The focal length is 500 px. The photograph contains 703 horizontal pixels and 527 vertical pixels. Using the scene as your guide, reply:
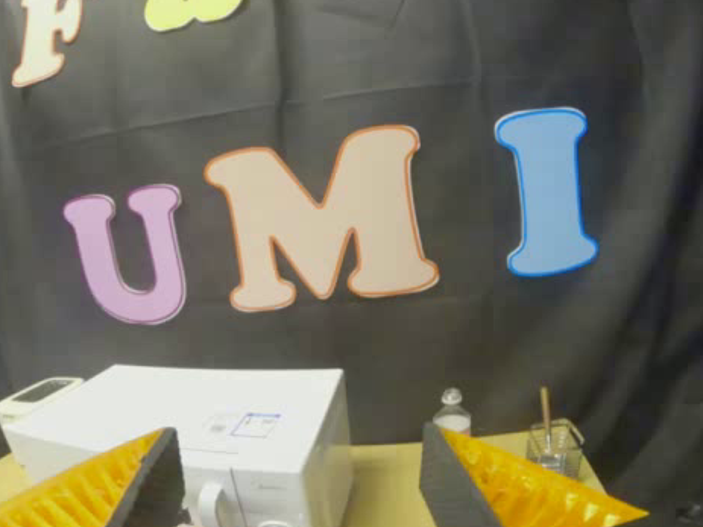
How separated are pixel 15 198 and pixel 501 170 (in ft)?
3.41

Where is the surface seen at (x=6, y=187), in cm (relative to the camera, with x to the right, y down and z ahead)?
(-81.3, -19.4, 93.4)

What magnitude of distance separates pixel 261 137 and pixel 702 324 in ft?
2.97

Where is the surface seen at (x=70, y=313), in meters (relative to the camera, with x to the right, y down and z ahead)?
(-0.621, 0.137, 0.955)

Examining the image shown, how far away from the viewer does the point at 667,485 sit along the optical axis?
0.81 m

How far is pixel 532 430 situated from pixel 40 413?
2.636ft

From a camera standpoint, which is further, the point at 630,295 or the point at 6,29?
the point at 6,29

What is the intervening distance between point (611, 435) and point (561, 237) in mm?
463

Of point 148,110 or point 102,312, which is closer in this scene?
point 148,110

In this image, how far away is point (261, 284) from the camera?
2.810 feet

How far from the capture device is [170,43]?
2.638 ft

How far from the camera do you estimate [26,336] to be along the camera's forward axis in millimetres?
996

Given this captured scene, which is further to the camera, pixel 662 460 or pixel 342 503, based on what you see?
pixel 662 460

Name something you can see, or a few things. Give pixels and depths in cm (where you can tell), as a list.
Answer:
- microwave (254, 450): 49.1 cm
- small bottle (451, 412): 71.6 cm
- glass holder (554, 447)

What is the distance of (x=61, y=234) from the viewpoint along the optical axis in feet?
3.03

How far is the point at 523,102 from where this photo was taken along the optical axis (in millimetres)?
725

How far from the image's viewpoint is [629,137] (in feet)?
2.31

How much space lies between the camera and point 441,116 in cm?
75.3
